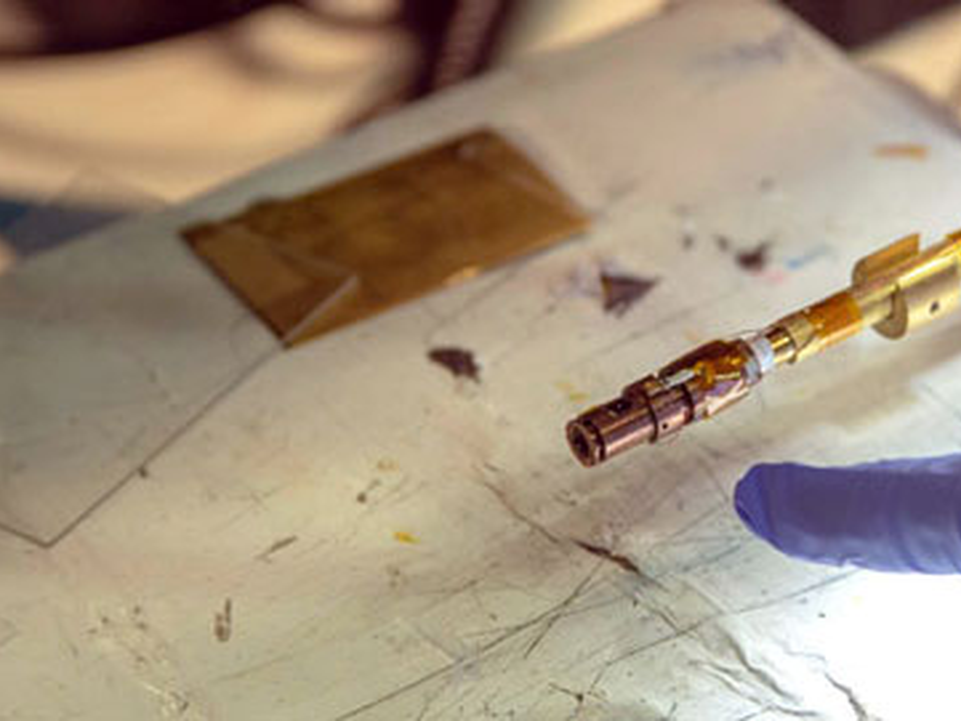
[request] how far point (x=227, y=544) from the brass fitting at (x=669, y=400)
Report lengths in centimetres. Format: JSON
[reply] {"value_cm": 7.6}
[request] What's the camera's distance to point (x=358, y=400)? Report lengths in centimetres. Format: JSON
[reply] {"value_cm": 39.8}
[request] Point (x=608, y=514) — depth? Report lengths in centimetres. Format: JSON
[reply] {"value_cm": 37.8}
